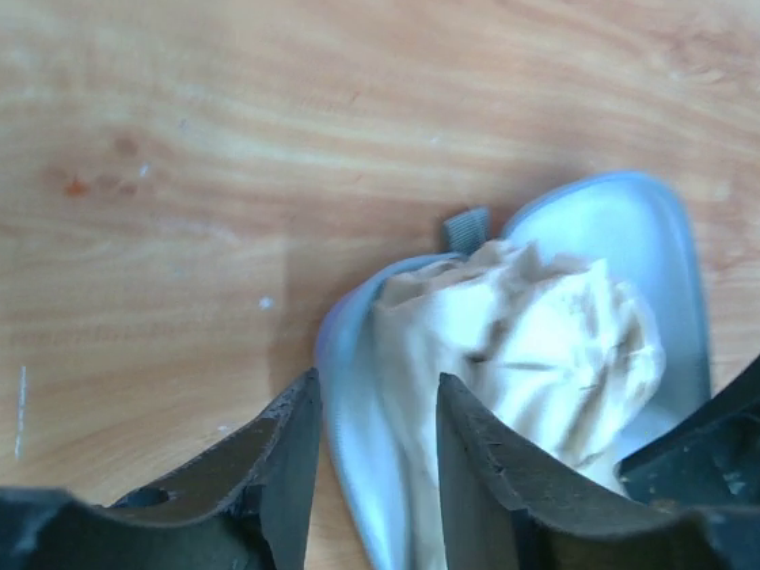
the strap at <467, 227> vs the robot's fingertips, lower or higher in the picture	higher
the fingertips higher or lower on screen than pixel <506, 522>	higher
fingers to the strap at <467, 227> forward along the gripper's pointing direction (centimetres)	8.8
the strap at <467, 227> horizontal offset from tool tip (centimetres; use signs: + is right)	3.3
